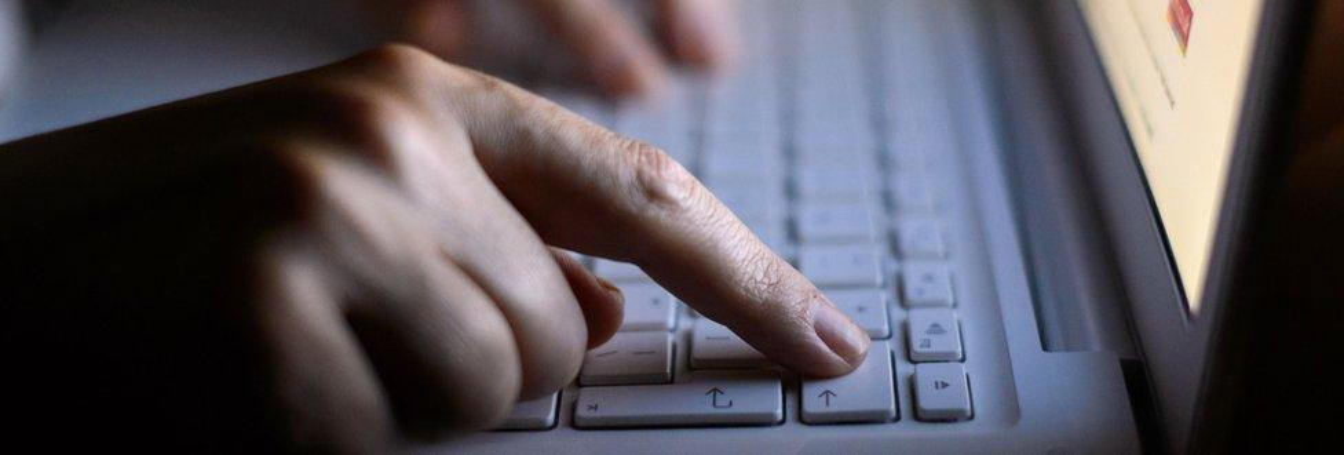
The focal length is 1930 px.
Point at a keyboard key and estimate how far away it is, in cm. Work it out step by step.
Position in the image: (685, 403)
Edge pixels: (574, 408), (781, 395)
Apparent size = √((781 − 574)² + (408 − 395)²) = 207 px
Physical size ≈ 3.3 cm
Depth = focal length × physical size / apparent size = 1930 × 3.3 / 207 = 30.8 cm
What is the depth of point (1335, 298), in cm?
24.2
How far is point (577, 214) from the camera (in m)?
0.296
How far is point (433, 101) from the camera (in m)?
0.290
